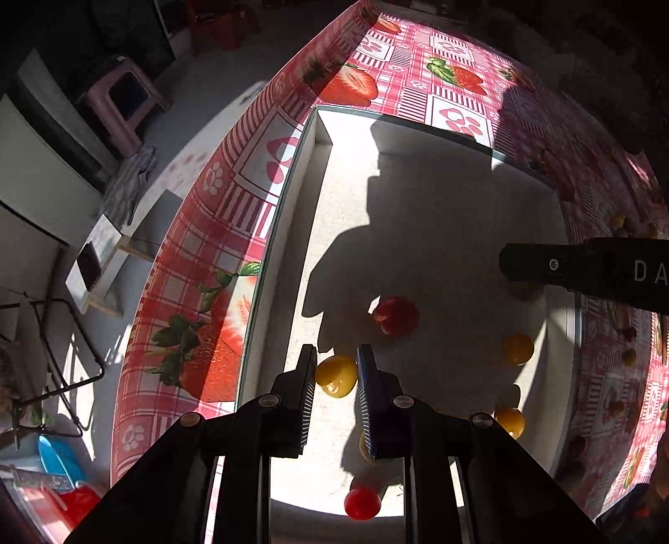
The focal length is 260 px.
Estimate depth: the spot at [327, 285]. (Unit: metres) Along the camera's viewing axis, the spot at [327, 285] is 0.148 m out.
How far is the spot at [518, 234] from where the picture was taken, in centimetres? The spot at [518, 234] has a depth from the camera of 16.6 cm.
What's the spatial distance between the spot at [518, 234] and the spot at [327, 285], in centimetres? distance from the spot at [518, 234] to the spot at [327, 285] is roughly 15.7 cm
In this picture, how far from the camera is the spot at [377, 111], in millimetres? The spot at [377, 111] appears at a camera distance of 193 mm.
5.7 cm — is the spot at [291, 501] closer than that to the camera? no
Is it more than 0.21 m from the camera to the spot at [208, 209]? no
